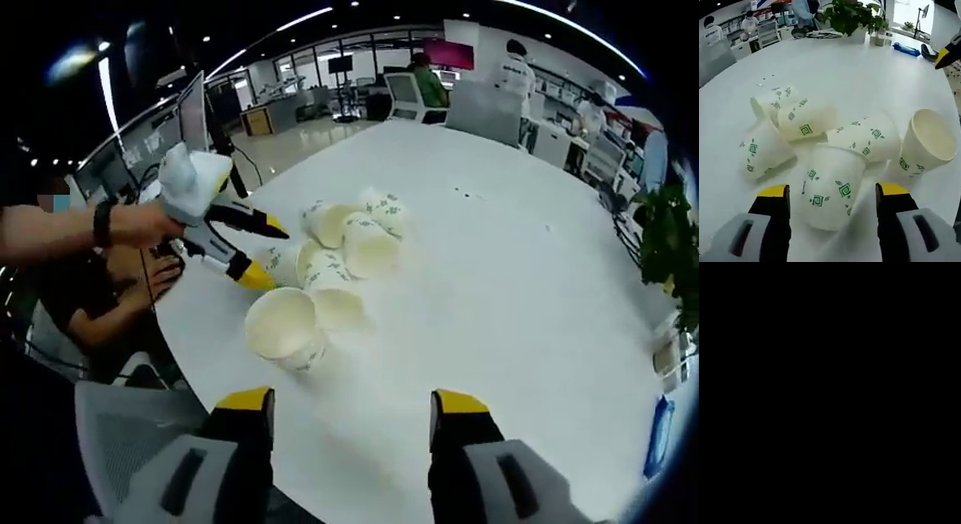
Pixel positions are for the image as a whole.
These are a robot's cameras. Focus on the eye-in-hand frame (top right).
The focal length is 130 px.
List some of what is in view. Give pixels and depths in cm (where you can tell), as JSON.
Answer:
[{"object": "potted plant", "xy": [847, 12]}, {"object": "round white table", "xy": [877, 78], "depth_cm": 33.4}]

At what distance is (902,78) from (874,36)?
0.48 meters

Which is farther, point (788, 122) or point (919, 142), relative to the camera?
point (788, 122)

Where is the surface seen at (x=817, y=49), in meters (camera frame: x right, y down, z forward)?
(-0.064, -0.398, 0.532)

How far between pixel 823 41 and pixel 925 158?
80.3 centimetres

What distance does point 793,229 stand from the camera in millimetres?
126

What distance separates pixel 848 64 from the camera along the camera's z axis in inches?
15.66

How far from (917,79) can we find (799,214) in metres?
0.51

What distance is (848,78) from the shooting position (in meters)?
0.33

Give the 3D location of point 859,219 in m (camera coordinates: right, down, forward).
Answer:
(0.038, 0.116, 0.134)

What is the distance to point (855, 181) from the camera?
0.12 metres

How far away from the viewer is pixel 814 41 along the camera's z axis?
0.67 metres

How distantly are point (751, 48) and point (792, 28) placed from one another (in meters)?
1.13

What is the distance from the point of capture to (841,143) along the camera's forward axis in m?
0.15

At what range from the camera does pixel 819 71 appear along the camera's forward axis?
0.37 m

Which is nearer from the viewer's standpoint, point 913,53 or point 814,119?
point 814,119

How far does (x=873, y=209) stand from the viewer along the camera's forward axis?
14.0 cm

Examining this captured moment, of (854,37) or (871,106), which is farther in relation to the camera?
(854,37)
